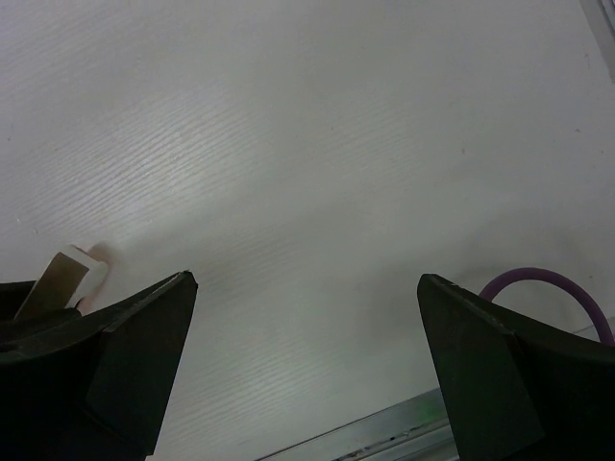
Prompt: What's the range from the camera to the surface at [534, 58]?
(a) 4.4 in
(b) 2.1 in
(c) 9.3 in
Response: (c)

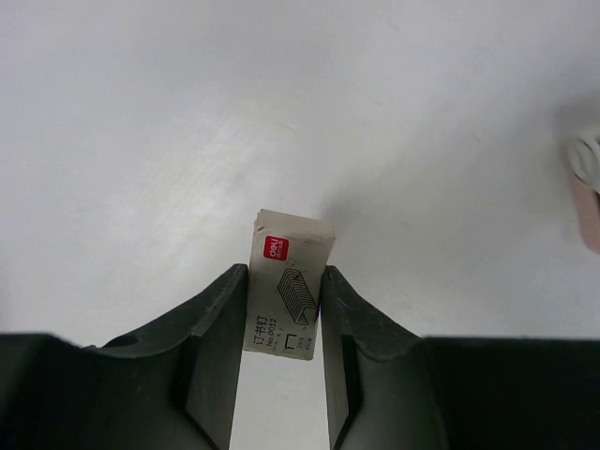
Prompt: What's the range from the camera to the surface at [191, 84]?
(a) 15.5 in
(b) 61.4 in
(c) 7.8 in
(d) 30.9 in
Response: (c)

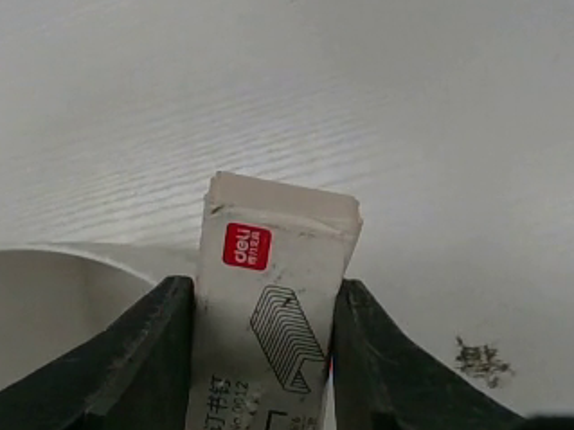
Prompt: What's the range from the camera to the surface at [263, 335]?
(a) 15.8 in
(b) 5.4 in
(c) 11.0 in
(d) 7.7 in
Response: (b)

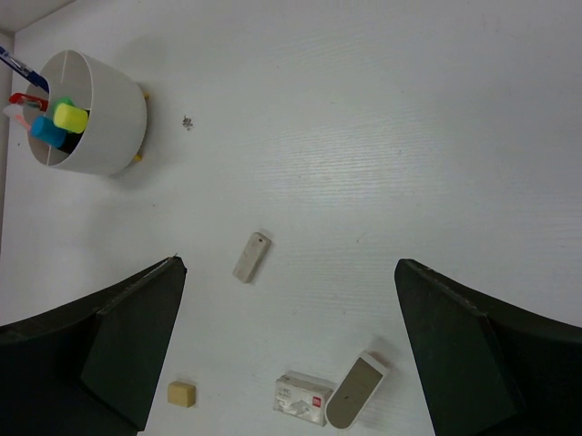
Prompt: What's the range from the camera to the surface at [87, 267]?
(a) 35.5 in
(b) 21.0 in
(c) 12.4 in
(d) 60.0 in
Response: (b)

